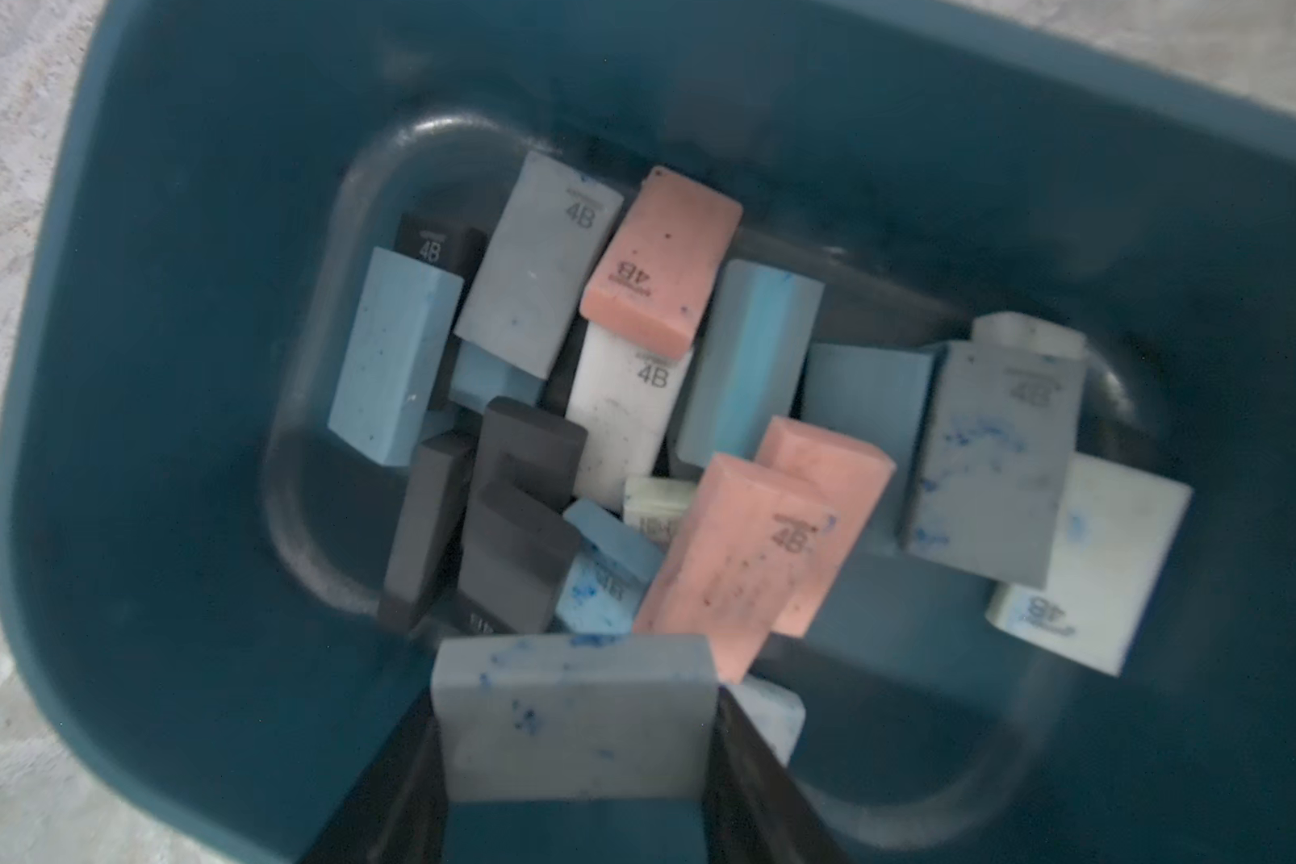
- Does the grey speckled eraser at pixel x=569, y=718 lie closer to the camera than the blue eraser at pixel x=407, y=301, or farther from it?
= closer
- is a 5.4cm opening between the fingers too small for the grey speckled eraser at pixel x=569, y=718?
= Nope.
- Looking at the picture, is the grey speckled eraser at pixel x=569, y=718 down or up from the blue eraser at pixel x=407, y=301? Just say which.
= down
